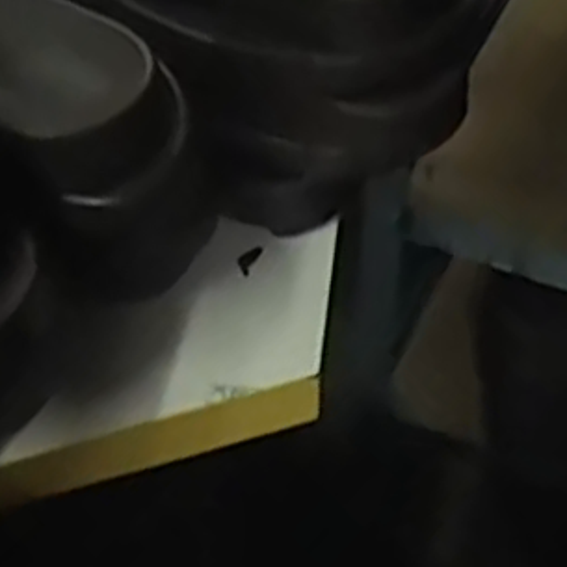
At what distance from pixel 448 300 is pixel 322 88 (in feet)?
1.21

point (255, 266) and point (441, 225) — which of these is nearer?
point (255, 266)

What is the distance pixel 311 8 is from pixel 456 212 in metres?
0.28

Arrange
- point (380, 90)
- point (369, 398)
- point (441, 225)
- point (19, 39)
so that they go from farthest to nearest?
point (369, 398) > point (441, 225) > point (380, 90) > point (19, 39)

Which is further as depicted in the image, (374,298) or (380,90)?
(374,298)

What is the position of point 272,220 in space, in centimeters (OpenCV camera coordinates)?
(-0.6, -3.3, 58.4)

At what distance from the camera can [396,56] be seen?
53.5 cm

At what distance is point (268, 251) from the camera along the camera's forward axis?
22.71 inches

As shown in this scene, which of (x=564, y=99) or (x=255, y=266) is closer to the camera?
(x=255, y=266)

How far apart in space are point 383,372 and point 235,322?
1.220 ft

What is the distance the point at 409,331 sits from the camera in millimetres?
883

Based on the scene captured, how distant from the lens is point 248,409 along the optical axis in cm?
52.5

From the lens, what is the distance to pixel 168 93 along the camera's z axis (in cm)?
50.4

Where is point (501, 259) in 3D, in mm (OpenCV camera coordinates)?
(142, -15, 727)

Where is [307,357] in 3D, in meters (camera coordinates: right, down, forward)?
(0.012, 0.037, 0.530)

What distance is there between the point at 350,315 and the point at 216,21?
15.56 inches

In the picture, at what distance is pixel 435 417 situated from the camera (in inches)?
35.75

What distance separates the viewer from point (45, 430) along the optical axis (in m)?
0.50

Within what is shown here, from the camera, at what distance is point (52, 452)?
0.51 meters

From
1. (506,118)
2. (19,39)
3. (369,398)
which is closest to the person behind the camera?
(19,39)

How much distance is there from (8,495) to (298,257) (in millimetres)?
192

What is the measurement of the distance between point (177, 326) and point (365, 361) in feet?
1.25

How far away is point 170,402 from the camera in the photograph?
0.52m
